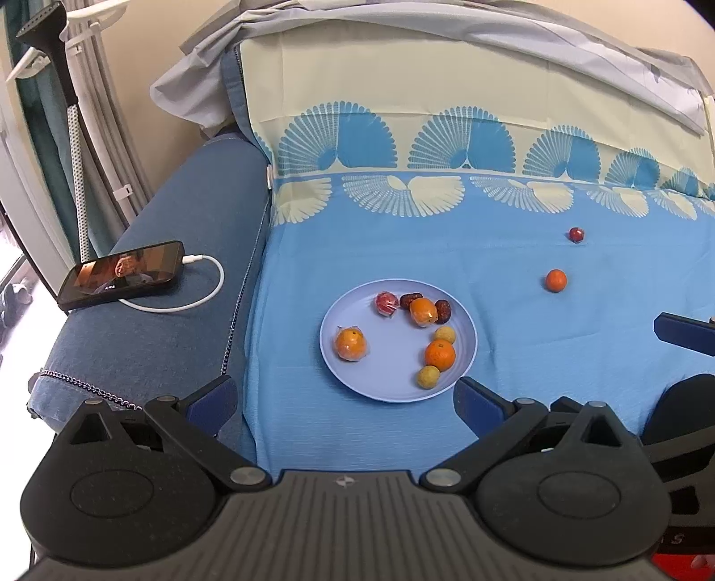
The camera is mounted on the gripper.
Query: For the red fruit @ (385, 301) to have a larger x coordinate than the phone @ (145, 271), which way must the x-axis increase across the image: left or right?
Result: right
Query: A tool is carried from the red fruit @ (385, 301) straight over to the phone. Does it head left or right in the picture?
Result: left
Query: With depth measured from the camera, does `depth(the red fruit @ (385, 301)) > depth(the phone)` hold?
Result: yes
